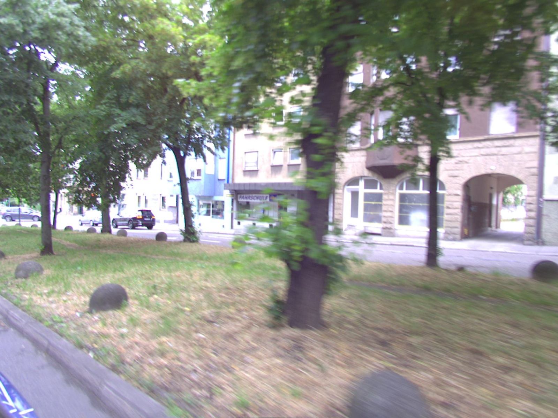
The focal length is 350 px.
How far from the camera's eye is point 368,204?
1959 cm

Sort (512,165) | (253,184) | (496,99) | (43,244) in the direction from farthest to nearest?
(253,184) > (512,165) > (43,244) > (496,99)

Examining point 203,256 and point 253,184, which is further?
point 253,184

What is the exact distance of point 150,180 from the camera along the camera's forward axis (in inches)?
1476

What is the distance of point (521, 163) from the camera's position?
14.8 meters

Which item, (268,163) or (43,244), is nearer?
(43,244)

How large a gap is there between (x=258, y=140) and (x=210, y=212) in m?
7.38

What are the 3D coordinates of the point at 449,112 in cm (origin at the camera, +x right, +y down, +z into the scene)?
(293, -162, 604)

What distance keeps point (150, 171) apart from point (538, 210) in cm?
3396

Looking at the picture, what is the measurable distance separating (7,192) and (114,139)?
16739 millimetres

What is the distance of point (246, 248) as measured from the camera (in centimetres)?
1071

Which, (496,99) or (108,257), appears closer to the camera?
(496,99)

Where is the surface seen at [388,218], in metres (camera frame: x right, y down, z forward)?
(5.79, 0.50, 18.54)

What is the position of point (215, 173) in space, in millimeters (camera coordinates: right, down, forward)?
(-5174, -2747, 27982)

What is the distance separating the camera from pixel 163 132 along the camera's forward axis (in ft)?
34.7

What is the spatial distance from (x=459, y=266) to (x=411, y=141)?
37.6 ft

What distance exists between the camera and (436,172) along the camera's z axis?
1696 centimetres

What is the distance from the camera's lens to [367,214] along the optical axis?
20.4m

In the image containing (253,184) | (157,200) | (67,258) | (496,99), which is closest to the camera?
(496,99)

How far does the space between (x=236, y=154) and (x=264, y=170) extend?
3.22m

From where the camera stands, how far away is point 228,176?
2683cm

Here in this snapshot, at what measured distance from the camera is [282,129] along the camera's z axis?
3482mm

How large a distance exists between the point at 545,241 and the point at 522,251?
2.34 m
